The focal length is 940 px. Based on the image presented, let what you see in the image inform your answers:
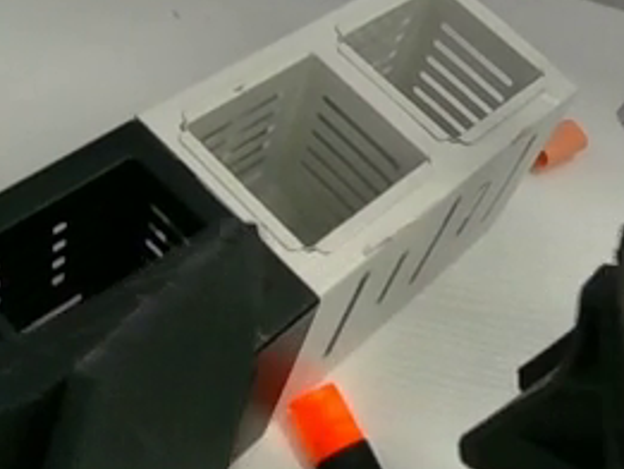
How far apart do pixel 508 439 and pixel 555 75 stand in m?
0.189

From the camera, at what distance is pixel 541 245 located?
1.817ft

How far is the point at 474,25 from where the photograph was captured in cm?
46.4

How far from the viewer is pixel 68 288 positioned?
1.358 feet

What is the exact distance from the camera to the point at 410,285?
0.480m

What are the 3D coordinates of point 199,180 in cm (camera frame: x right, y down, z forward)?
(-4.2, -2.1, 37.2)

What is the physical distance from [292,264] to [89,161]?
8.5 cm

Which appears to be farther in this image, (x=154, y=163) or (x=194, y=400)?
(x=154, y=163)

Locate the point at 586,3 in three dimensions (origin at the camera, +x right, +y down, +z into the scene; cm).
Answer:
(21.2, -17.8, 69.2)

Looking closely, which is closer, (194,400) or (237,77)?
(194,400)

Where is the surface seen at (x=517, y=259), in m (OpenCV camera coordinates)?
(0.121, 0.015, 0.545)

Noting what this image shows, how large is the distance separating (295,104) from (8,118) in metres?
0.173

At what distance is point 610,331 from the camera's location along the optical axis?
29.0cm

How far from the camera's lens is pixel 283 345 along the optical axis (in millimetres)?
358

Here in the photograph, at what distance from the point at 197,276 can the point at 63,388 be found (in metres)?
0.037

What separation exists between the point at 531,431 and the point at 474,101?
20.4cm

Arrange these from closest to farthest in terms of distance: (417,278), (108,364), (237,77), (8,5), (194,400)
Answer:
(108,364) < (194,400) < (237,77) < (417,278) < (8,5)

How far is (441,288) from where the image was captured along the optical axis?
1.718 feet

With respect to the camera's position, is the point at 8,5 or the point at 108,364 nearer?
the point at 108,364

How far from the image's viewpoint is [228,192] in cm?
37.2

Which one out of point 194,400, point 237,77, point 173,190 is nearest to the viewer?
point 194,400

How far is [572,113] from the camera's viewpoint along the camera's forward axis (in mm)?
622

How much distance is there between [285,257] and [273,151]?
0.406 feet
